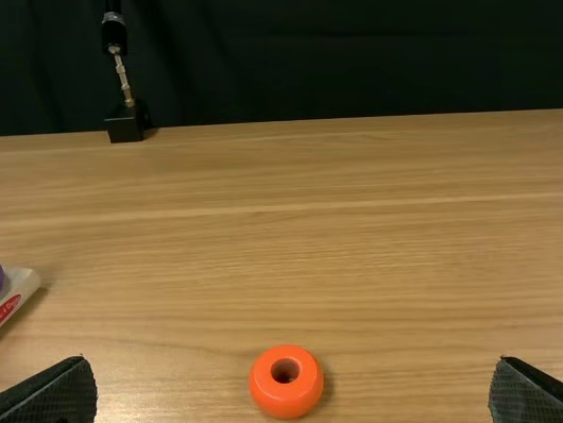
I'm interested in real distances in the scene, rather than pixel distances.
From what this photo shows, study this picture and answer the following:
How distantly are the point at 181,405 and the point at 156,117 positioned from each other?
59.4cm

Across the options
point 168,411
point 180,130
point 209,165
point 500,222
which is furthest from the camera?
point 180,130

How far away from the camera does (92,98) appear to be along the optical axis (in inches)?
27.92

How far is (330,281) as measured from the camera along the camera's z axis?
0.326 m

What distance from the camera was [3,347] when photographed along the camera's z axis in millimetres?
291

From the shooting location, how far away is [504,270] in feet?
1.059

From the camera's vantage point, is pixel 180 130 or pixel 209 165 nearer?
pixel 209 165

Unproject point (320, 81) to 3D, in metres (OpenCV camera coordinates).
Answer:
(0.064, -0.213, 0.683)

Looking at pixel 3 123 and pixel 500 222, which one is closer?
pixel 500 222

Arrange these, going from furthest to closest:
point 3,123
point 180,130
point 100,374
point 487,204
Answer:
point 3,123 > point 180,130 > point 487,204 > point 100,374

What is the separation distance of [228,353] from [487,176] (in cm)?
33.9

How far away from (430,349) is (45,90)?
0.729 meters

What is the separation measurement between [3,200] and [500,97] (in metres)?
0.720

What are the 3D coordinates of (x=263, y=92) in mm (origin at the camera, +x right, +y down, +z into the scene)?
(-29, -198, 701)

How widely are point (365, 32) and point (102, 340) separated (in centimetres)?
56.6

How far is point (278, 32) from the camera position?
0.651 meters

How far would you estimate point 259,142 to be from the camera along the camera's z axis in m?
0.555

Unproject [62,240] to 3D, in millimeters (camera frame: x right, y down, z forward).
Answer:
(-209, 28, 395)

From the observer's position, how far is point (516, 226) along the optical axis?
370mm

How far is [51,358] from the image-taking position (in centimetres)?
28.0

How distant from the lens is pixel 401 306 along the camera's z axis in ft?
0.982

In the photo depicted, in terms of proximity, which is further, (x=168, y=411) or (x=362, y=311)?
(x=362, y=311)

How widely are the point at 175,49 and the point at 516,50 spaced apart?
53.4 cm
